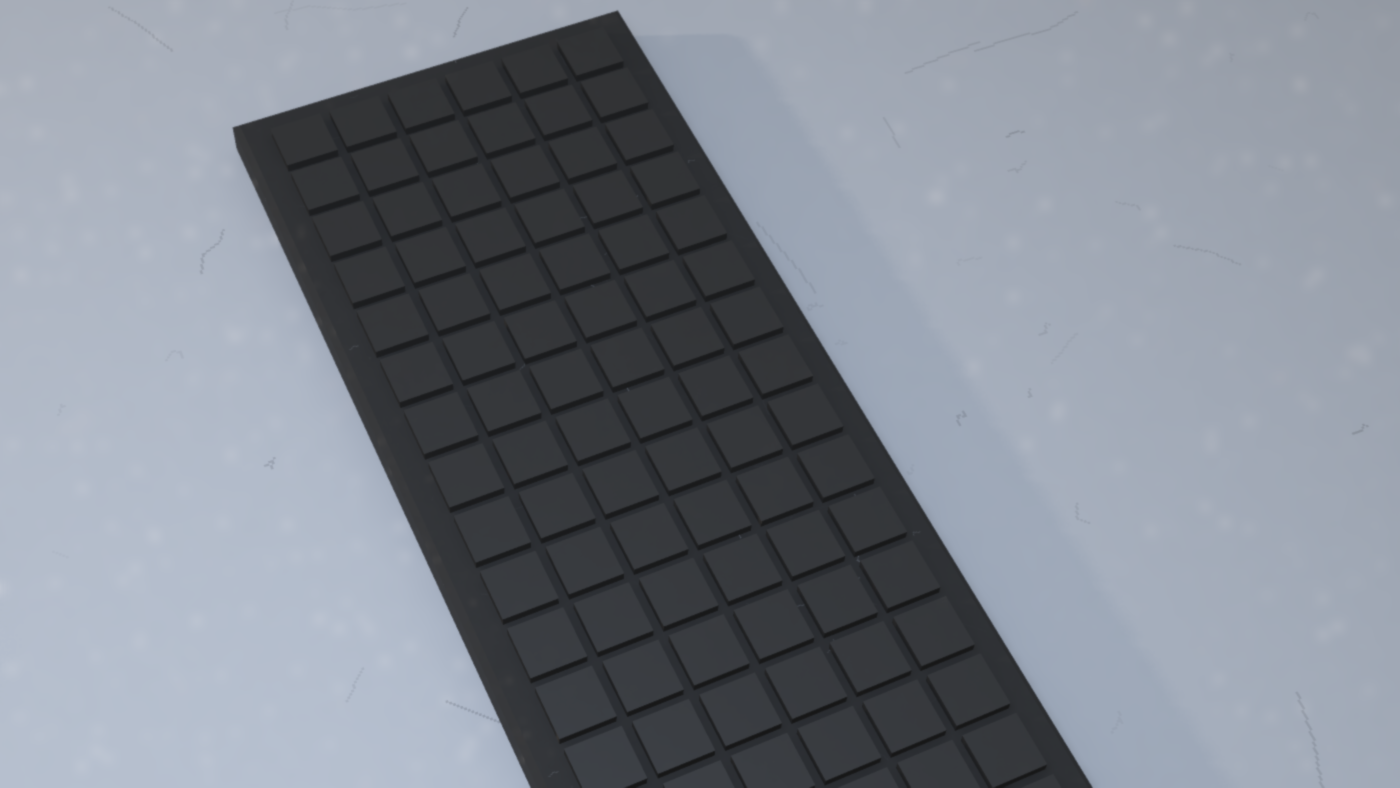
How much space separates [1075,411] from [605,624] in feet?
0.527

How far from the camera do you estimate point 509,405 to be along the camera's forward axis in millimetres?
631

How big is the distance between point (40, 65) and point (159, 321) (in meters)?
0.113

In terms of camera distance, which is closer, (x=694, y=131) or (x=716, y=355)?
(x=716, y=355)

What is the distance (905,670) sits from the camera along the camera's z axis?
588 mm

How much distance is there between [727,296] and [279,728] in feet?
0.592

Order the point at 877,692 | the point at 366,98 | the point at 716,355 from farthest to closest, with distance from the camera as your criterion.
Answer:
the point at 366,98 > the point at 716,355 > the point at 877,692

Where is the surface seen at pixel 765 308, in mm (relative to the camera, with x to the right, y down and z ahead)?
(19, -25, 654)

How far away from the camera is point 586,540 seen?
1.989 ft

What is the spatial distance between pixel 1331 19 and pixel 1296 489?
0.194 meters

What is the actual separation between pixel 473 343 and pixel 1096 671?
19.7 cm

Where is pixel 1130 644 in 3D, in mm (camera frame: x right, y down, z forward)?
(118, 69, 615)

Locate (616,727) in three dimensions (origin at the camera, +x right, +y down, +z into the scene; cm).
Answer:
(-2.1, 8.6, 57.8)

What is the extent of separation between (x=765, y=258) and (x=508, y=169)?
0.083 meters

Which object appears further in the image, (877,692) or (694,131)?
(694,131)

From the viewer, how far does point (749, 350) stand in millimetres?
645

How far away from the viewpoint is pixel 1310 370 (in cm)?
67.1

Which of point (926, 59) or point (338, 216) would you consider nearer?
point (338, 216)

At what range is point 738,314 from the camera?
65.3 centimetres

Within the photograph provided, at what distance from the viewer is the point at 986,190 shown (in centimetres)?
70.6

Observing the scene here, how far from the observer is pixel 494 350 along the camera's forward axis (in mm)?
641

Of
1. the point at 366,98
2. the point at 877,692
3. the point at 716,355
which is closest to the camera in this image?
the point at 877,692

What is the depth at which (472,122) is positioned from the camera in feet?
2.267
